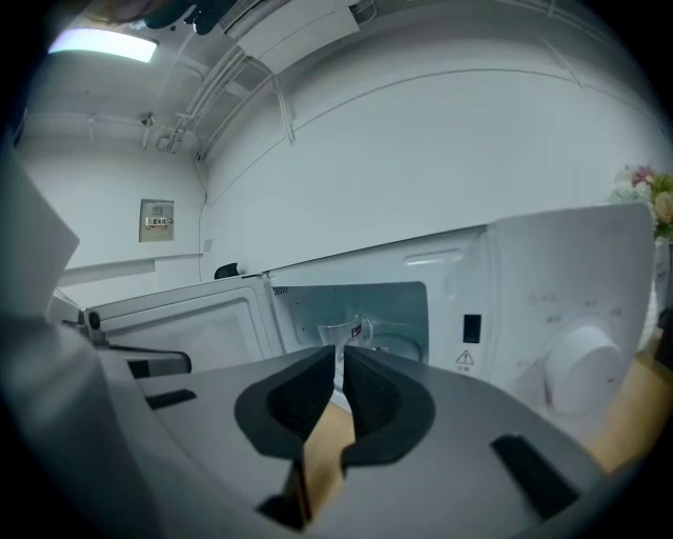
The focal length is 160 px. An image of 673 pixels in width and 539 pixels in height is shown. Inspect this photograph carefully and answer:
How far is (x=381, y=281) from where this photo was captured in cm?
13.3

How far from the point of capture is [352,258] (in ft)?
0.488

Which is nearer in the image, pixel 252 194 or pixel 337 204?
pixel 337 204

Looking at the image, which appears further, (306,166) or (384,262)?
(306,166)

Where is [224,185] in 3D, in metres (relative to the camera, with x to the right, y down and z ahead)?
(-1.407, -1.018, 1.562)

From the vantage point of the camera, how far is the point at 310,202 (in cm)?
104.4

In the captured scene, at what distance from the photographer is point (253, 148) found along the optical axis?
129.2 cm

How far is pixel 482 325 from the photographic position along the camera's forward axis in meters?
0.079

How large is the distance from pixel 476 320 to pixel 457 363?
3.9 centimetres

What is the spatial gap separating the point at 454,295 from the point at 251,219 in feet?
5.324

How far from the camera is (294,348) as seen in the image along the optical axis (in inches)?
12.69

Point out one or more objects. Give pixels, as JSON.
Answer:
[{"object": "clear glass cup", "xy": [352, 336]}]

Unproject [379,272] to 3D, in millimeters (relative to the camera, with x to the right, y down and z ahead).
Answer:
(34, 3, 133)

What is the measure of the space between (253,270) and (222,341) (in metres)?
1.322

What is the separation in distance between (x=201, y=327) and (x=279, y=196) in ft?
3.970

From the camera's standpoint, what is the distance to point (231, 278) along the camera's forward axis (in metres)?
0.252

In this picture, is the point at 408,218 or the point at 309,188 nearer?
the point at 408,218

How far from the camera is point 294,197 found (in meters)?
1.102
